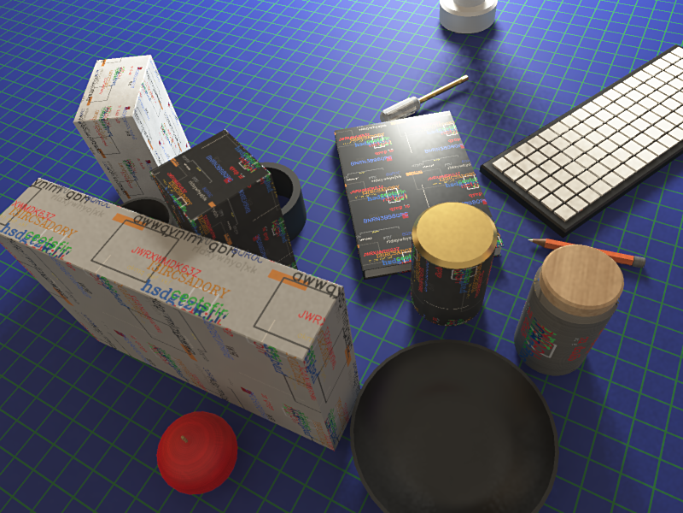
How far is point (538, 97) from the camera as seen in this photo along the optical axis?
729 mm

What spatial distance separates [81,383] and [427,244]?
37.0 centimetres

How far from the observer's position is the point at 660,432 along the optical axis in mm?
470

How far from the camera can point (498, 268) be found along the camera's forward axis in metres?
0.58

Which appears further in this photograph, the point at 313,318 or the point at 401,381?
the point at 401,381

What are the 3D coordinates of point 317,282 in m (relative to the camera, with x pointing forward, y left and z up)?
(0.363, 0.016, -0.017)

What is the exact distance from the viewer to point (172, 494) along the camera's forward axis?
1.565 feet

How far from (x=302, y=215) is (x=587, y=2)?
0.59 m

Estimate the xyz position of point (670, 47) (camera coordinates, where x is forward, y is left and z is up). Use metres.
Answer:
(0.746, -0.450, 0.285)

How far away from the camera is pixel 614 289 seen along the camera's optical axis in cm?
41.3

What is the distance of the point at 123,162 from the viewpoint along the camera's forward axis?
590 millimetres

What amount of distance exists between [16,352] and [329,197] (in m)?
0.38

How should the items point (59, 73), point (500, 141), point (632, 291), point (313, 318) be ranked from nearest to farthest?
point (313, 318) < point (632, 291) < point (500, 141) < point (59, 73)

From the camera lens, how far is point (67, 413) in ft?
1.74

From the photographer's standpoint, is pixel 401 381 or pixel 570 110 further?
pixel 570 110

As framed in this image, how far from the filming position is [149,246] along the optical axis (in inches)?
15.50

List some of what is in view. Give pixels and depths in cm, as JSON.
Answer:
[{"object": "can", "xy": [451, 262], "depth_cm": 45.9}, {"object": "box", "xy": [194, 307], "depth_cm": 36.0}, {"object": "jar", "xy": [567, 309], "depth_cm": 41.6}, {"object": "bowl", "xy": [453, 433], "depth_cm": 48.1}]

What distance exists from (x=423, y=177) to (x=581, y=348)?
0.889ft
